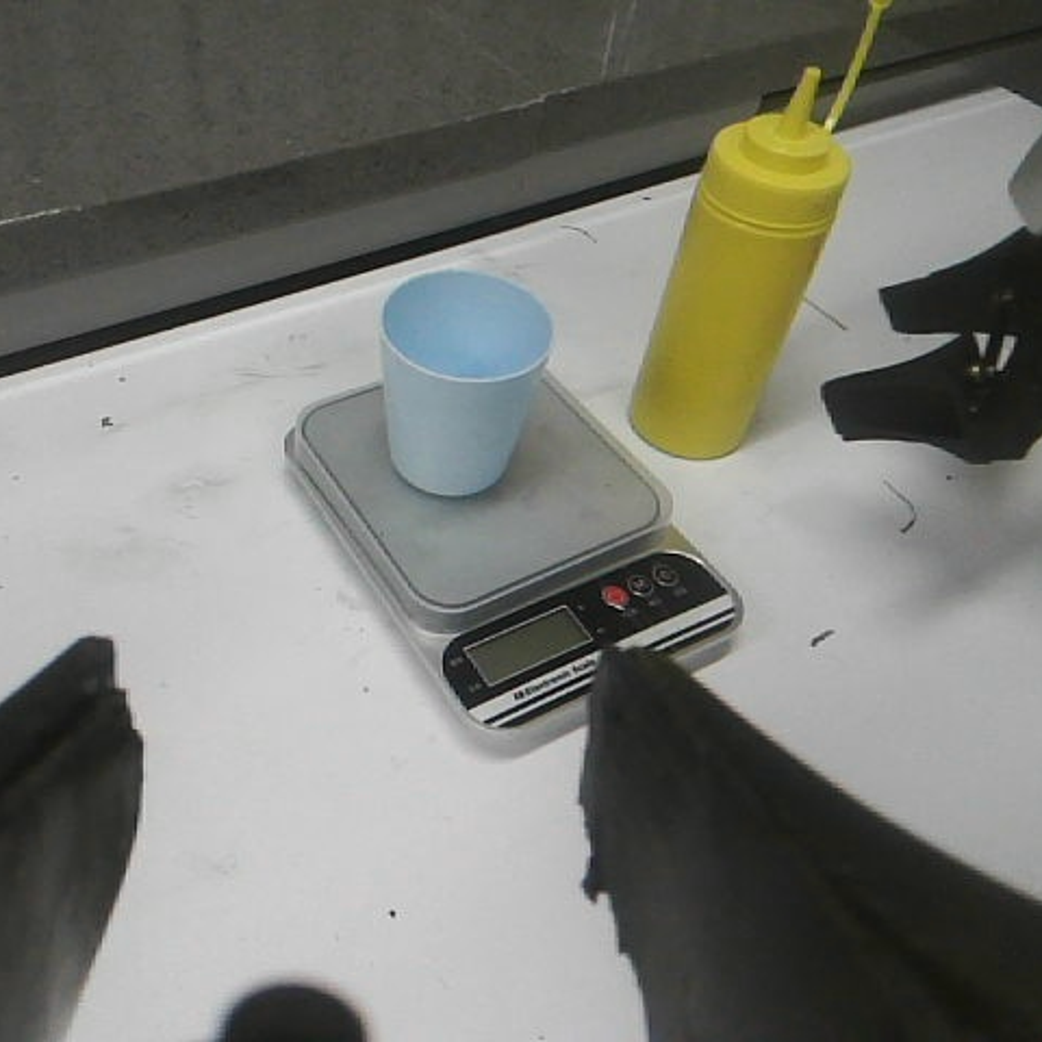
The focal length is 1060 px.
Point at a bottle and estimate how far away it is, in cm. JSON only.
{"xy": [776, 172], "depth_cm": 44.7}
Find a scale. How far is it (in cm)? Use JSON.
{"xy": [511, 580], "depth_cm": 46.2}
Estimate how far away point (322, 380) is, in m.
0.606
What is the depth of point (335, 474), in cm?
50.3
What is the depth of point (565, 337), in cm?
64.4
